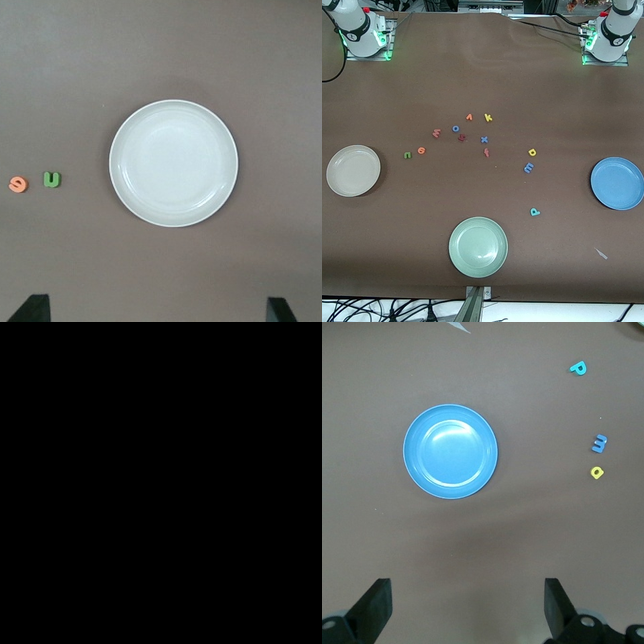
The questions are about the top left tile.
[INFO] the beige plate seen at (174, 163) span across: 202 mm.
